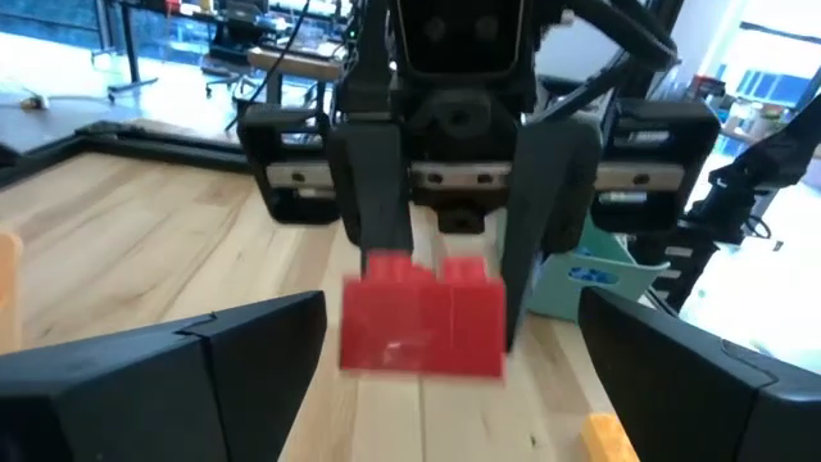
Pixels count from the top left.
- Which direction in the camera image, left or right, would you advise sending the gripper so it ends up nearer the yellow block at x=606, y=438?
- Right
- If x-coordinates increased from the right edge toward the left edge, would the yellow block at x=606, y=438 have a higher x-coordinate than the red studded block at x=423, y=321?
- No
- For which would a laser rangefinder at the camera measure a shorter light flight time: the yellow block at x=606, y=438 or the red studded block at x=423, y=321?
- The red studded block
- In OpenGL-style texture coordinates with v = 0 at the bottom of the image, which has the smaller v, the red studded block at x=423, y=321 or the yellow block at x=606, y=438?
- The yellow block
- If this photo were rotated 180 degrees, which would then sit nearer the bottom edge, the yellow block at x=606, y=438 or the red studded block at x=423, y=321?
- The red studded block
